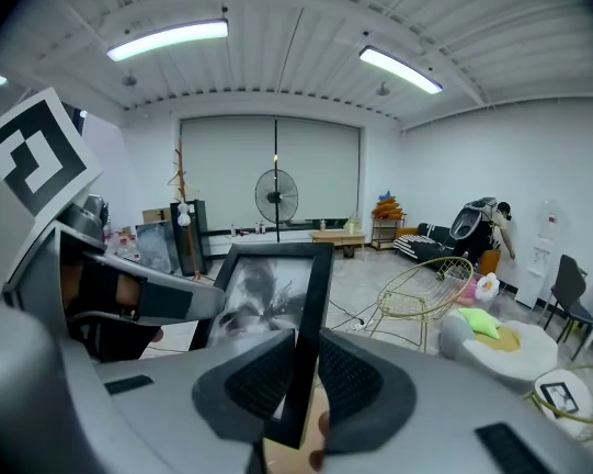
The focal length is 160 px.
How far into the scene is pixel 227,140, counting from the camera? No need to be exact.
Answer:
approx. 2.6 meters
Estimate the distance between the camera and pixel 287,155. No need to be exact.
Answer:
approx. 2.8 meters
How far does pixel 443,158 lie from the point of view of this shot? No need to be exact.
Answer:
approx. 2.1 meters
Need depth of pixel 201,266 from the camera. No need to be exact.
Answer:
approx. 2.1 meters
